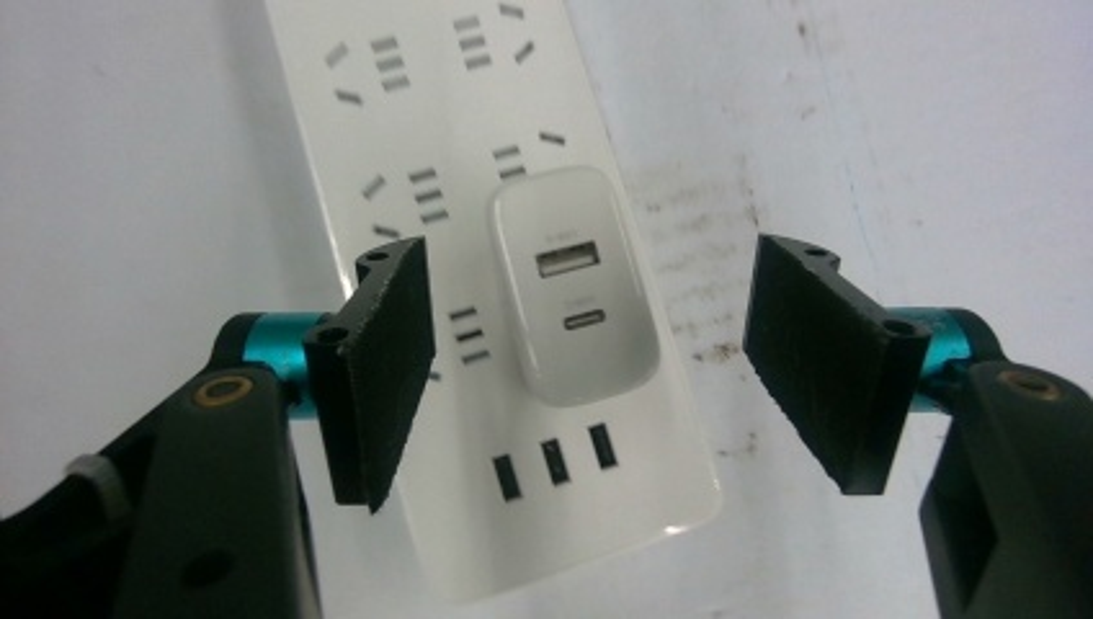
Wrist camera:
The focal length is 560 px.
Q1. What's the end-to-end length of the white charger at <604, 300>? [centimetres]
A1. ~6.5 cm

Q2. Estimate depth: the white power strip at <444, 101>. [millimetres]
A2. ~166 mm

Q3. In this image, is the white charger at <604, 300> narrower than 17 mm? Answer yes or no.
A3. No

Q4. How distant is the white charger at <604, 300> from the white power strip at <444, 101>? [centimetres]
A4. ~7.5 cm

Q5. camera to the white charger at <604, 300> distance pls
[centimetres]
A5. ~15.7 cm

